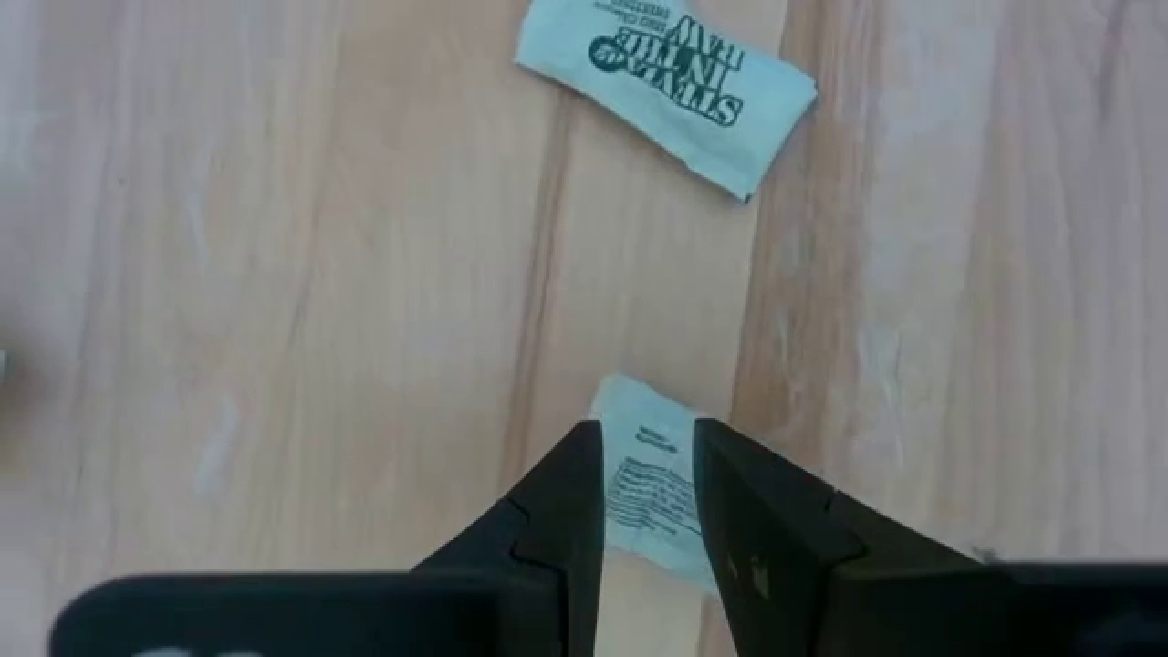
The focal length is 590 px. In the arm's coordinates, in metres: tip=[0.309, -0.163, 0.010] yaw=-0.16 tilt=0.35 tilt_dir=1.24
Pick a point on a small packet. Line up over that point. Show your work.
Small packet: pixel (707, 93)
Where the gripper would land: (638, 431)
Offset right in the image ≈ 0.015 m
Offset up in the image ≈ 0.066 m
Image right, in the arm's axes = (cos(yaw), sin(yaw)) = (cos(-0.16), sin(-0.16)) = (0.987, -0.159)
Image up, in the arm's axes = (-sin(yaw), cos(yaw)) = (0.159, 0.987)
Move = offset right * image right + offset up * image up = 0.015 * (0.987, -0.159) + 0.066 * (0.159, 0.987) = (0.025, 0.063) m
Goal = tip + move = (0.309, -0.163) + (0.025, 0.063) = (0.334, -0.100) m
Distance to move = sqrt(0.025^2 + 0.063^2) = 0.068 m
Lined up to begin with (within 0.02 m)? 0.068 >= 0.02, so no
